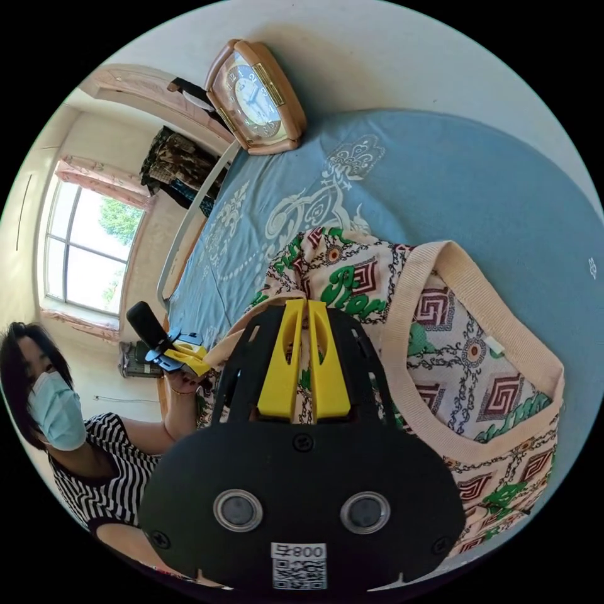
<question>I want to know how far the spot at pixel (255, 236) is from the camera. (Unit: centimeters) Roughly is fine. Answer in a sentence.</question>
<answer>The distance between the lens and the spot at pixel (255, 236) is 39 cm.</answer>
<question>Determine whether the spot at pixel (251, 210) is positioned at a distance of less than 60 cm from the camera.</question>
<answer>Yes.</answer>
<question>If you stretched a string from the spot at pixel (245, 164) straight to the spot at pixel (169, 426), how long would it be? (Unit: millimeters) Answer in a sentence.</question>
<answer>Measured in 3D, the distance from the spot at pixel (245, 164) to the spot at pixel (169, 426) is 1000 mm.</answer>
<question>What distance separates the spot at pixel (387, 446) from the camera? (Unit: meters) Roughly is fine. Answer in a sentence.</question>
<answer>The distance from the camera to the spot at pixel (387, 446) is 0.04 m.</answer>
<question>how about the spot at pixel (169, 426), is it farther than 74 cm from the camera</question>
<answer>No.</answer>
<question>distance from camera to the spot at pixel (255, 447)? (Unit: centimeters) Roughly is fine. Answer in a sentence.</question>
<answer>The spot at pixel (255, 447) sits 4 cm from the camera.</answer>
